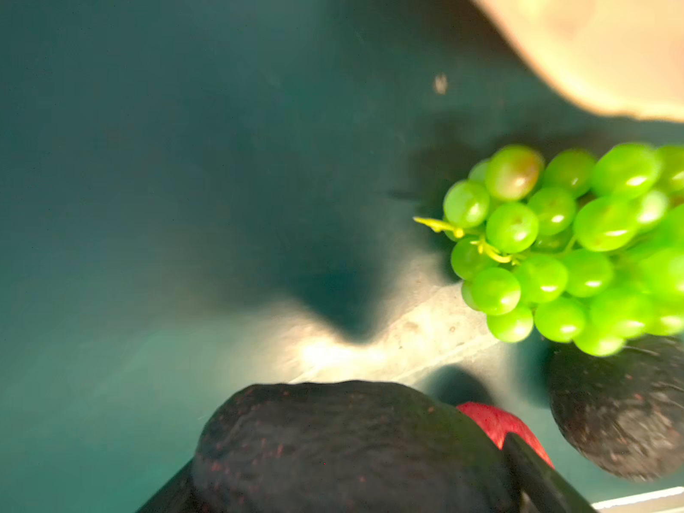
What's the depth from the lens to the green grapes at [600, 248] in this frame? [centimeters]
The green grapes at [600, 248] appears at a camera distance of 10 centimeters.
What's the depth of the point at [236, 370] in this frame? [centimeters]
The point at [236, 370] appears at a camera distance of 16 centimeters.
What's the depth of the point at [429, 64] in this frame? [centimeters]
The point at [429, 64] appears at a camera distance of 13 centimeters.
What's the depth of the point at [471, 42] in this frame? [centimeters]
The point at [471, 42] appears at a camera distance of 13 centimeters.
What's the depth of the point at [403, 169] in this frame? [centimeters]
The point at [403, 169] appears at a camera distance of 14 centimeters.
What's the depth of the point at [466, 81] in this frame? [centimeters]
The point at [466, 81] appears at a camera distance of 13 centimeters.
